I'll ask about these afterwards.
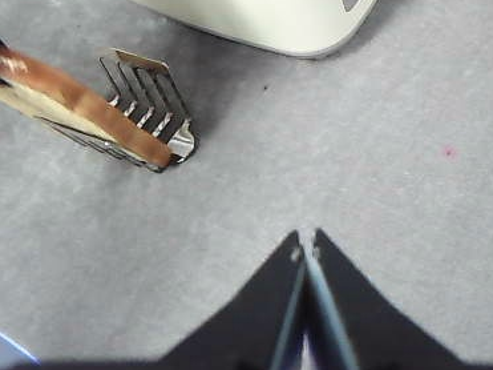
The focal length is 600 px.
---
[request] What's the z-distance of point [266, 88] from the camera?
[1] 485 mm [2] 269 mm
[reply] 1
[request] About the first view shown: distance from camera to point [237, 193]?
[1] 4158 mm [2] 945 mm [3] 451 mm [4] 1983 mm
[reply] 3
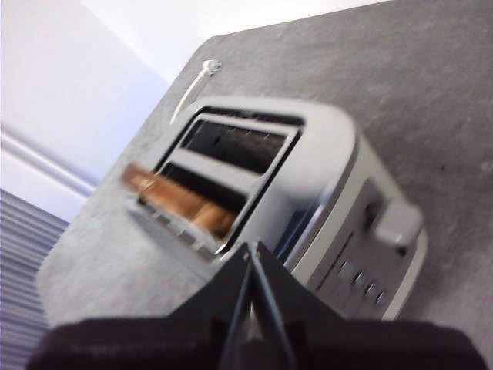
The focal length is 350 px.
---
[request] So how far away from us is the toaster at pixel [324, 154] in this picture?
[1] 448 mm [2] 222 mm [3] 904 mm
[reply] 2
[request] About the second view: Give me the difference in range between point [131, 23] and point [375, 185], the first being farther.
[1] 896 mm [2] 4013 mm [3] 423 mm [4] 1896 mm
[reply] 1
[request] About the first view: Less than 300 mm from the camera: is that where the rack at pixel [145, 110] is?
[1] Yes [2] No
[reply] 2
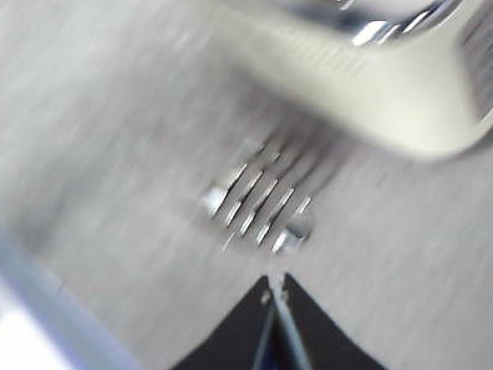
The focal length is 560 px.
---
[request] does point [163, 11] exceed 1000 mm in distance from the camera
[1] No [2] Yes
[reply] 1
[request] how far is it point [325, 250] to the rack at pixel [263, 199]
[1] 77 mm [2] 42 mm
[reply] 1
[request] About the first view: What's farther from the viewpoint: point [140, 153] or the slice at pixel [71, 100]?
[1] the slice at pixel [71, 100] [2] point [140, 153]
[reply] 2
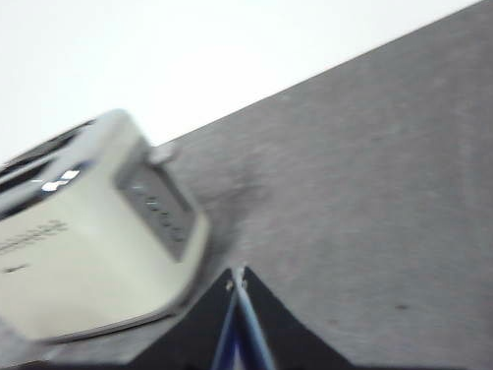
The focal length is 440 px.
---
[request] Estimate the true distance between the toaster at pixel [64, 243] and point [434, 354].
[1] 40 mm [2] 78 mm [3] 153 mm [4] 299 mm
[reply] 4
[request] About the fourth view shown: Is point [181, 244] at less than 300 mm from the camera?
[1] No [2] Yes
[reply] 1
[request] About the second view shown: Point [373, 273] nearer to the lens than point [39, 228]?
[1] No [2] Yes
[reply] 2
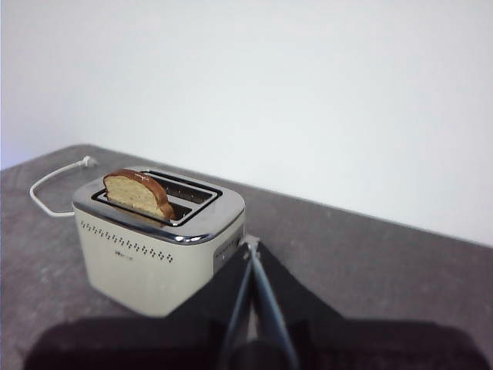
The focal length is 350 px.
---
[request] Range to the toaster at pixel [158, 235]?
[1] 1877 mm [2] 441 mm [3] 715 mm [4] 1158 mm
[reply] 2
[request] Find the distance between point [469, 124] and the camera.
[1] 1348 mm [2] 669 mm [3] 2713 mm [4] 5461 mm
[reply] 2
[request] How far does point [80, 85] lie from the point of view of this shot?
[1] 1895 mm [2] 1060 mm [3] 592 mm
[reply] 2
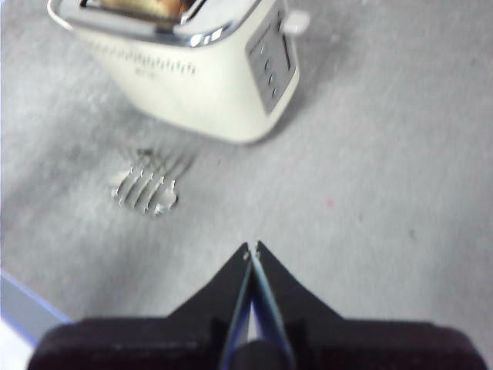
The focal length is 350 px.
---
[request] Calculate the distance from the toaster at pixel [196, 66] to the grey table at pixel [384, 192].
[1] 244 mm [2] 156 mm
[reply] 1
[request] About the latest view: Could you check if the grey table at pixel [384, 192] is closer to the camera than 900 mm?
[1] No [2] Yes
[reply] 2
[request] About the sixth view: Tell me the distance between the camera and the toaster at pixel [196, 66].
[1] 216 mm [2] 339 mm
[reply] 2
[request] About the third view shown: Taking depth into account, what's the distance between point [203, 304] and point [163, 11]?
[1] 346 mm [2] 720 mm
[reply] 1
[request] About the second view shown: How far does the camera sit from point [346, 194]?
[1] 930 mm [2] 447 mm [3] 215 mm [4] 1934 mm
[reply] 3
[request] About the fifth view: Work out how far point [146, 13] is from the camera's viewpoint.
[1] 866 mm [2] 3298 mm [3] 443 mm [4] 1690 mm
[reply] 1
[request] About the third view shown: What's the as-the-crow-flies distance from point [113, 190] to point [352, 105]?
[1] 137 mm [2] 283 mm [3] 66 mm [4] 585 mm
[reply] 2
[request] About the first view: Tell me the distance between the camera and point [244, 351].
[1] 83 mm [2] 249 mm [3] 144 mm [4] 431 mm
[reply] 1
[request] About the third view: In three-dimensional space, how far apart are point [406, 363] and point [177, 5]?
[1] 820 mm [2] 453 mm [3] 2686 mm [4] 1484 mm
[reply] 2
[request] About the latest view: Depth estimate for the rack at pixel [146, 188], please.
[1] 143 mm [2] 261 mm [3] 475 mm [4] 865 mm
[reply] 3
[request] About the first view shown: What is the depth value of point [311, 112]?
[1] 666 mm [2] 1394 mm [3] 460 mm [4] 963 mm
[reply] 3
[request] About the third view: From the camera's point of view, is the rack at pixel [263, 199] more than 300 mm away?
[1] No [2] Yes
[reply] 2
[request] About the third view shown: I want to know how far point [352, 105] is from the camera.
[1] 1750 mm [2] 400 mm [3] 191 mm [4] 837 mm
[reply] 2
